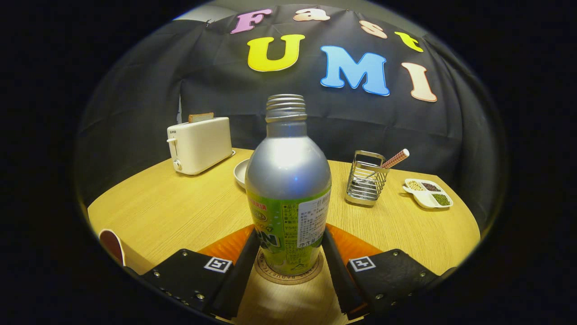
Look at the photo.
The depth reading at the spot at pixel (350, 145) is 23.4 inches.
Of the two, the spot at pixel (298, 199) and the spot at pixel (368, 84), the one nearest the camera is the spot at pixel (298, 199).
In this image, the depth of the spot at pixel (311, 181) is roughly 3.1 inches.
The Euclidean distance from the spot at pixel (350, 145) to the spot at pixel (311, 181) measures 22.9 inches.
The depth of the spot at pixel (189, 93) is 27.1 inches.
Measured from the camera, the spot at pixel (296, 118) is 3.2 inches away.
